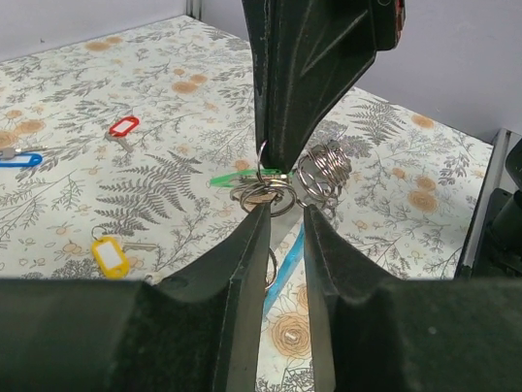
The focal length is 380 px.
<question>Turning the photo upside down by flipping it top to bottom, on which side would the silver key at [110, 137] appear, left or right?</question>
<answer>Left</answer>
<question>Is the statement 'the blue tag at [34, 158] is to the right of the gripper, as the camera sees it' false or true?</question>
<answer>False</answer>
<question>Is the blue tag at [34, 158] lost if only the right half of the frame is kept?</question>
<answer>Yes</answer>
